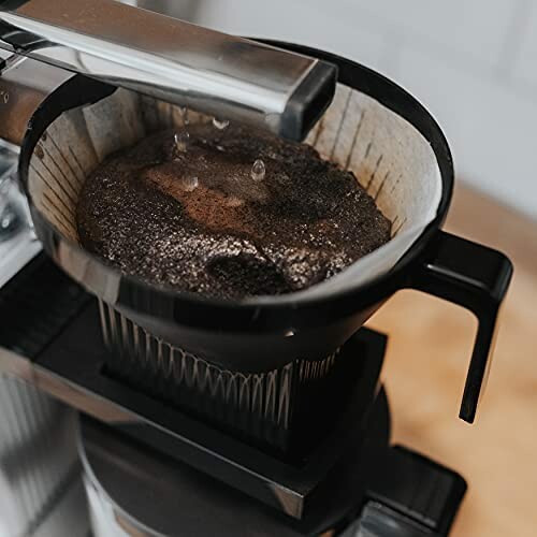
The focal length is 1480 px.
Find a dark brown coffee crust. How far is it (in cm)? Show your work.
Location: (227, 213)
Endpoints: (78, 204), (390, 223)
Apparent span = √((390 − 78)² + (223 − 204)²) = 313 px
True span ≈ 9.7 cm
Distance from the camera = focal length × true span / apparent span = 1480 × 9.7 / 313 = 45.9 cm
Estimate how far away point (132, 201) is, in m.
0.461
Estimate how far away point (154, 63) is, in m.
0.423
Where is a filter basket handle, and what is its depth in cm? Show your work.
Location: (473, 293)
Endpoints: (460, 237), (473, 420)
Apparent span = √((473 − 460)² + (420 − 237)²) = 183 px
True span ≈ 5.3 cm
Distance from the camera = focal length × true span / apparent span = 1480 × 5.3 / 183 = 42.9 cm
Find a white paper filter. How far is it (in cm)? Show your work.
Location: (335, 139)
Endpoints: (35, 148), (438, 180)
Apparent span = √((438 − 35)² + (180 − 148)²) = 404 px
True span ≈ 12.7 cm
Distance from the camera = focal length × true span / apparent span = 1480 × 12.7 / 404 = 46.5 cm
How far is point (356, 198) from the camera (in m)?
0.468
